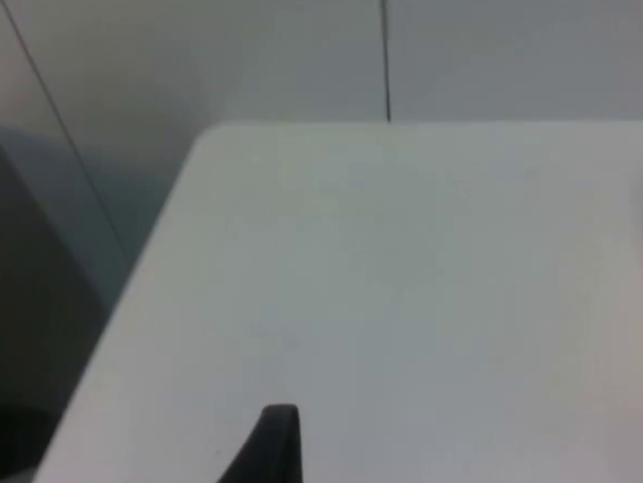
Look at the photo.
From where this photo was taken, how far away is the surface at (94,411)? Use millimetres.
around 518 millimetres
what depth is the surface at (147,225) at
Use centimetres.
around 94.6 centimetres
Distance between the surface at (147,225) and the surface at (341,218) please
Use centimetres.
around 39.9 centimetres
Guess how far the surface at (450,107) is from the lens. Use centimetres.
around 72.4 centimetres
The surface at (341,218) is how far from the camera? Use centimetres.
around 64.7 centimetres
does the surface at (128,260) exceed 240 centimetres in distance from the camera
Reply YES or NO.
NO
